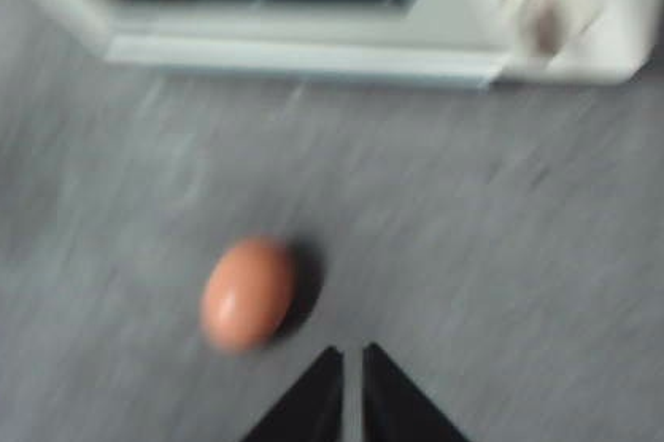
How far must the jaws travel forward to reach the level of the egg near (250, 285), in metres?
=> 0.209 metres
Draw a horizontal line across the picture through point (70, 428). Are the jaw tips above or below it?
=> Above
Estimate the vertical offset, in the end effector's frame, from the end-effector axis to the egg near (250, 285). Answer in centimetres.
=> Down 9.7 centimetres
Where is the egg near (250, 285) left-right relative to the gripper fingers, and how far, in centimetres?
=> Left 5.0 centimetres
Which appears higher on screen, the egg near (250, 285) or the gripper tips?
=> The egg near (250, 285)
